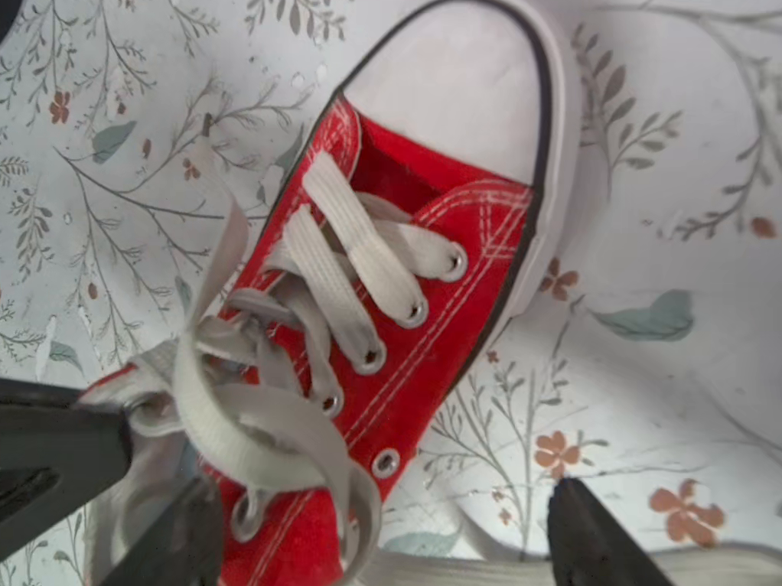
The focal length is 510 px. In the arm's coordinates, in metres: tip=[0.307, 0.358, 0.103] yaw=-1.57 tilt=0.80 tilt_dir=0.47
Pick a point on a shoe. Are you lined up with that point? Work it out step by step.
Shoe: at (405, 248)
Going straight down, the gripper lands at: (494, 441)
Gap right in the image ≈ -0.009 m
Gap up in the image ≈ 0.051 m
Image right, in the arm's axes = (cos(yaw), sin(yaw)) = (cos(-1.57), sin(-1.57)) = (0.001, -1.000)
Image up, in the arm's axes = (-sin(yaw), cos(yaw)) = (1.000, 0.001)
Move = gap right * image right + gap up * image up = -0.009 * (0.001, -1.000) + 0.051 * (1.000, 0.001) = (0.051, 0.009) m
Target = tip + move = (0.307, 0.358) + (0.051, 0.009) = (0.358, 0.367) m
Distance to move = sqrt(0.051^2 + 0.009^2) = 0.052 m
Lined up (within 0.02 m)? 0.052 >= 0.02, so no
